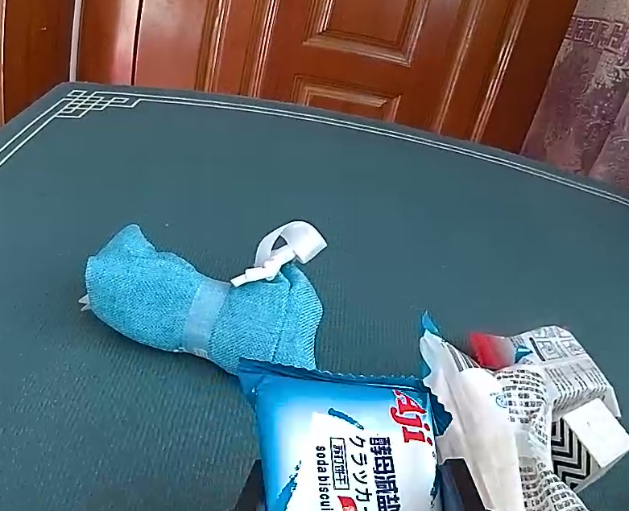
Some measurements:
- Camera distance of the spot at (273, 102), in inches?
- 19.5 in.
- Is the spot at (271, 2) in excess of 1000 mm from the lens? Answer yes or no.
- No.
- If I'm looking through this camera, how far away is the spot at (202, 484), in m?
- 0.164 m.
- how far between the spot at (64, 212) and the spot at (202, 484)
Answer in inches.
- 8.1 in.
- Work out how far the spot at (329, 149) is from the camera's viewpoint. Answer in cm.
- 42.2 cm.
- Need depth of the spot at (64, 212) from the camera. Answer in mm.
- 289 mm.
